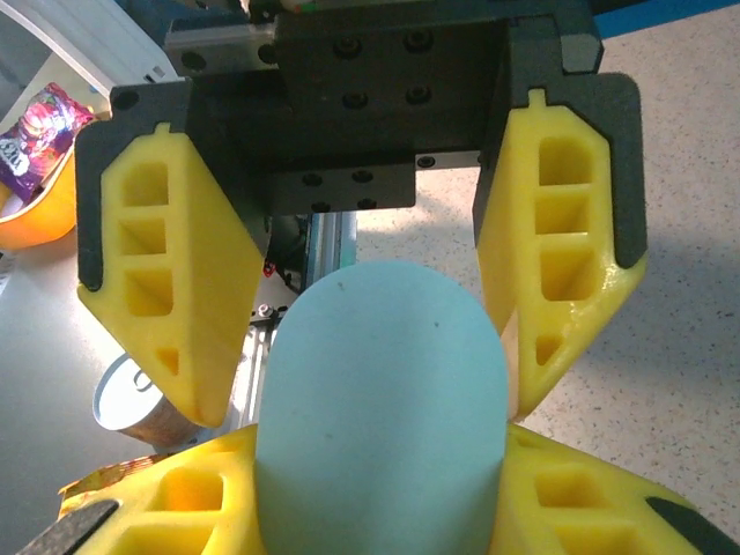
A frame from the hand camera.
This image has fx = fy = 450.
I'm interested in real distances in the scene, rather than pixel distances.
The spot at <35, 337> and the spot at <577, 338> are 64.1 centimetres apart.
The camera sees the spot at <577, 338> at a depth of 8.7 centimetres.
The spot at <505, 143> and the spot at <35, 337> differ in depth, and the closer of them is the spot at <505, 143>.
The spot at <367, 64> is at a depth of 10.9 centimetres.
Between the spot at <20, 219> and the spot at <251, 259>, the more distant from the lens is the spot at <20, 219>.
